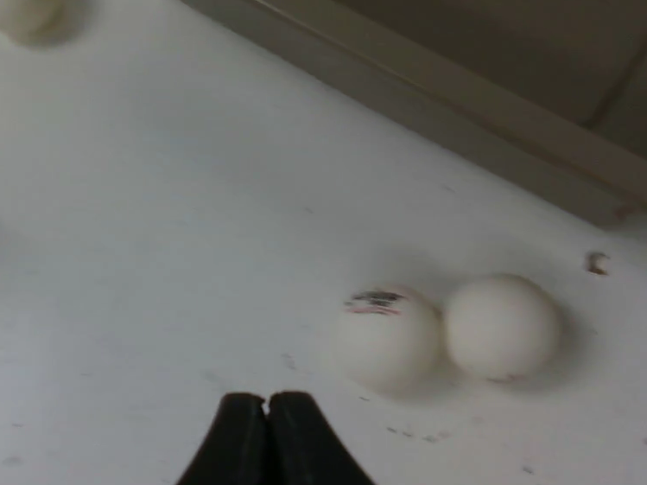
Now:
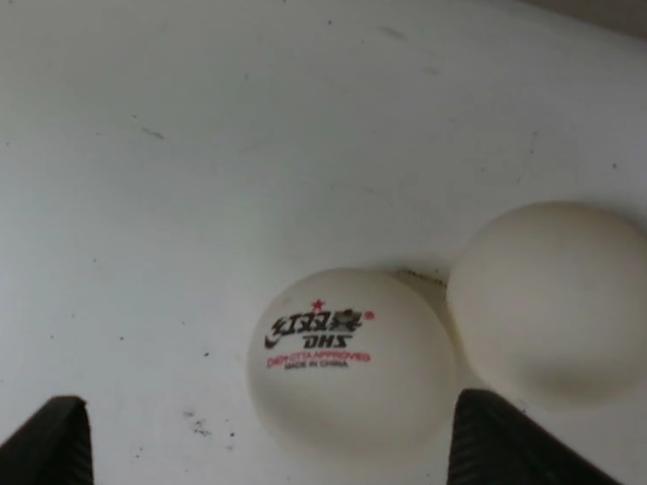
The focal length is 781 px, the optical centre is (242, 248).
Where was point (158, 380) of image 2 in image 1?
[277, 331]
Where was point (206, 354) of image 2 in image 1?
[307, 324]
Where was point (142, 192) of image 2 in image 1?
[292, 233]
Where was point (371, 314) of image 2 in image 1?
[403, 296]
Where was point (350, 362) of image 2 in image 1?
[389, 314]
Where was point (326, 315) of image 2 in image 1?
[380, 293]
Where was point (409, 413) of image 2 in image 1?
[412, 353]
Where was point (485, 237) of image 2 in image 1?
[470, 285]
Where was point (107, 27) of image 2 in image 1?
[294, 148]
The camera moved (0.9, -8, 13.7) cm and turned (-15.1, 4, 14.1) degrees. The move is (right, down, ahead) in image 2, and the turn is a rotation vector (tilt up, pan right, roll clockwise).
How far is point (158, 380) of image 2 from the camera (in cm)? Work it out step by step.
In image 1: (277, 331)
Lens distortion: small
Corrected for the turn = (277, 331) rotated by (15.1, -4, -14.1) degrees = (217, 121)
Disparity in y = 121 - 380 = -259 px
Pixels from centre = 121 - 248 = -127 px
Depth = (focal length * move down - pixels from centre * move ahead) / disparity = (781 * (-8) - (-127) * 13.7) / (-259) = (-6248 - (-1739.9)) / (-259) = -4508.1 / (-259) = 17.4 cm
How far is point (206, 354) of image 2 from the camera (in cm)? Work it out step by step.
In image 1: (307, 324)
Lens distortion: small
Corrected for the turn = (307, 324) rotated by (15.1, -4, -14.1) degrees = (244, 107)
Disparity in y = 107 - 354 = -247 px
Pixels from centre = 107 - 248 = -141 px
Depth = (focal length * move down - pixels from centre * move ahead) / disparity = (781 * (-8) - (-141) * 13.7) / (-247) = (-6248 - (-1931.7)) / (-247) = -4316.3 / (-247) = 17.5 cm
